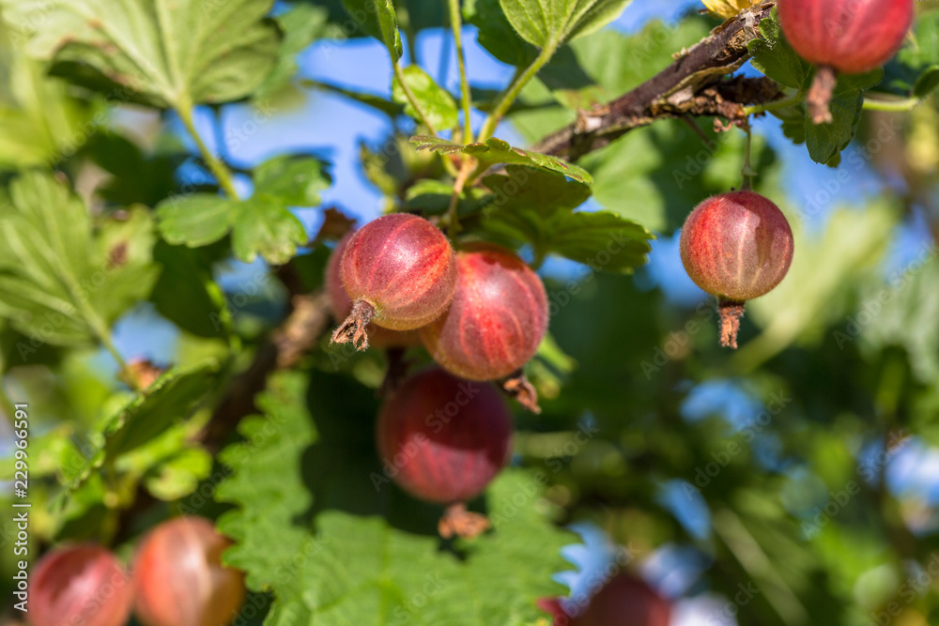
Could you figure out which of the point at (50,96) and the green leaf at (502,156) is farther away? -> point at (50,96)
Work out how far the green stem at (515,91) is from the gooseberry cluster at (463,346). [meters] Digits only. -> 0.034
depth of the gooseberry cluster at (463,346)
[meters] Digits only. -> 0.151
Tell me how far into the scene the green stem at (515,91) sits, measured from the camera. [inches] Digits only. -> 6.0
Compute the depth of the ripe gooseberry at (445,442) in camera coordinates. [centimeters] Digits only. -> 17.2
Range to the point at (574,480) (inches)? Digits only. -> 9.7
